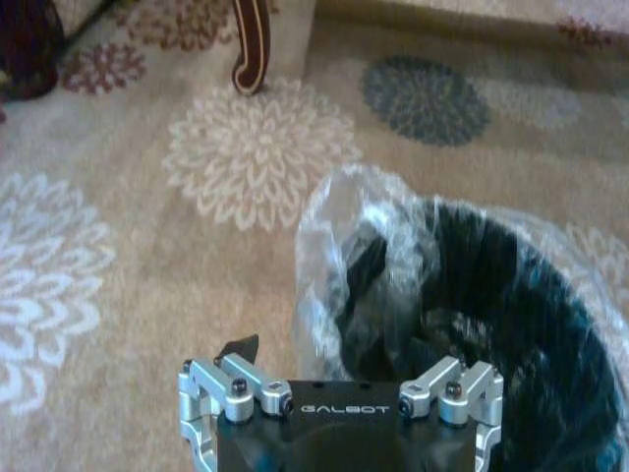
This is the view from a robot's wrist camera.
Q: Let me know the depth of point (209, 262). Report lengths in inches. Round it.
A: Roughly 23 inches.
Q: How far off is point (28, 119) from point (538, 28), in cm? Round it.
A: 167 centimetres
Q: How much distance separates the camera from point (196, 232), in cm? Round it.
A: 61 centimetres from the camera.
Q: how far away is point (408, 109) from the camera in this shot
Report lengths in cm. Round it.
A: Looks like 88 centimetres.
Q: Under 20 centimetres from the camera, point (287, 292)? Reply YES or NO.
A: NO
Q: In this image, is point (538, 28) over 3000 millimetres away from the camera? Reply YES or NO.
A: NO
